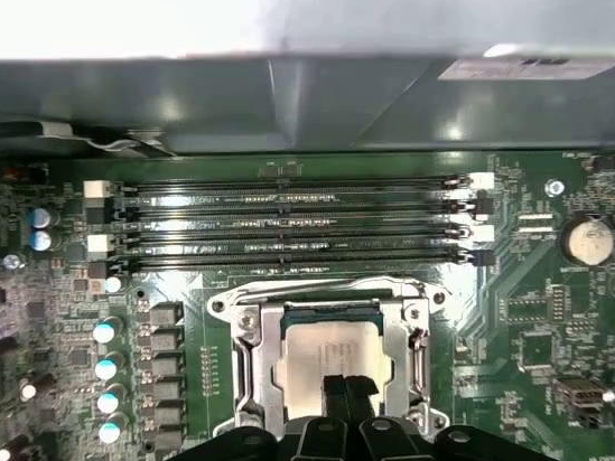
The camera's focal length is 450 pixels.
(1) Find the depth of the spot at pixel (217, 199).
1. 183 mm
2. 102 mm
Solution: 1
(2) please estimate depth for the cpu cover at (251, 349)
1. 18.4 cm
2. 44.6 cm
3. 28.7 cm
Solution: 1
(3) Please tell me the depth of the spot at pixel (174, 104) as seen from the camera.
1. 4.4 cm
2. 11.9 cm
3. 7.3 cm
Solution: 2
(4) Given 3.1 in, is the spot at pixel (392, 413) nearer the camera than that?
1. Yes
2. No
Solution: 2
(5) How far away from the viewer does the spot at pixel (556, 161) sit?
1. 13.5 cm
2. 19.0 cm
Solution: 2
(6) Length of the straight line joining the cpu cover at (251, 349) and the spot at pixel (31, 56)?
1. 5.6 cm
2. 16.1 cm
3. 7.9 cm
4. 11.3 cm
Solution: 2
